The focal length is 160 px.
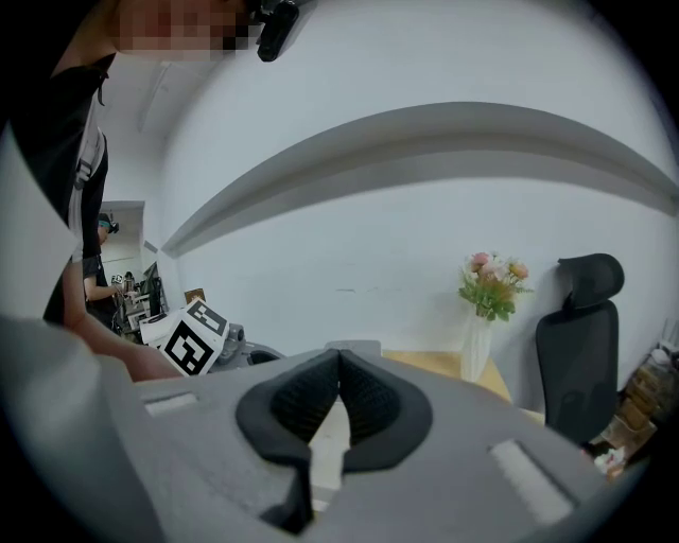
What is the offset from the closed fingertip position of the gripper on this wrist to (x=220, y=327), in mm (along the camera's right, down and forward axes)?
(-151, 22, 70)

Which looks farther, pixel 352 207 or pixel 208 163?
pixel 208 163

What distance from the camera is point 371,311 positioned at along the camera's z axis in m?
0.599

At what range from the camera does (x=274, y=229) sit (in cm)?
72.6

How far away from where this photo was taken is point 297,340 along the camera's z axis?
778 mm

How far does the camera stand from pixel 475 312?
33.3 centimetres

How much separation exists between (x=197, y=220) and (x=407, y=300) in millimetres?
1429

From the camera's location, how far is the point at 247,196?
0.774 m

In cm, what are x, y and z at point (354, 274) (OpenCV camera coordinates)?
(6.0, 1.4, 60.3)

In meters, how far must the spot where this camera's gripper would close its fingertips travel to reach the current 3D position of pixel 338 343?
0.498

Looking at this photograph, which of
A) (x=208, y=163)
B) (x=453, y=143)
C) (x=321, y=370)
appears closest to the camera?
(x=321, y=370)

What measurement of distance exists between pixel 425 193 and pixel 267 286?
2.692ft

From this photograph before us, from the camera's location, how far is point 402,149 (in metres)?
0.462

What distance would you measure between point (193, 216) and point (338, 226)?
3.453ft

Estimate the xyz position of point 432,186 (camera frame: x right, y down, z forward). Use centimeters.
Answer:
(31.1, -28.2, 45.2)

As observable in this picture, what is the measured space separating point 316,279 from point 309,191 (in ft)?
1.231

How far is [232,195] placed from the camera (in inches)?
28.30

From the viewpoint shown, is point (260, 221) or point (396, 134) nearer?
point (396, 134)

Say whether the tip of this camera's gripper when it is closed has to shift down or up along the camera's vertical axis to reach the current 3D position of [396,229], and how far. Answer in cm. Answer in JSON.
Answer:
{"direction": "up", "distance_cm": 19.3}

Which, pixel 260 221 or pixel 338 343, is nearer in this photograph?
pixel 338 343

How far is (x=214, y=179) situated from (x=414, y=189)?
95.5 cm

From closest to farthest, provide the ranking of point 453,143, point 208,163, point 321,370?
point 321,370 < point 453,143 < point 208,163

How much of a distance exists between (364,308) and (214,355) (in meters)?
0.532

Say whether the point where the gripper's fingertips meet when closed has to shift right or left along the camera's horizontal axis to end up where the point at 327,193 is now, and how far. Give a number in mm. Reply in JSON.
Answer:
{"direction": "left", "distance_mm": 40}

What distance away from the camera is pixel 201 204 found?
0.739 m

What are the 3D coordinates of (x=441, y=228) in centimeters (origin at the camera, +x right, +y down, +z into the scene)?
(33.8, -13.8, 46.4)

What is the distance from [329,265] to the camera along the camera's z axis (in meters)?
0.639
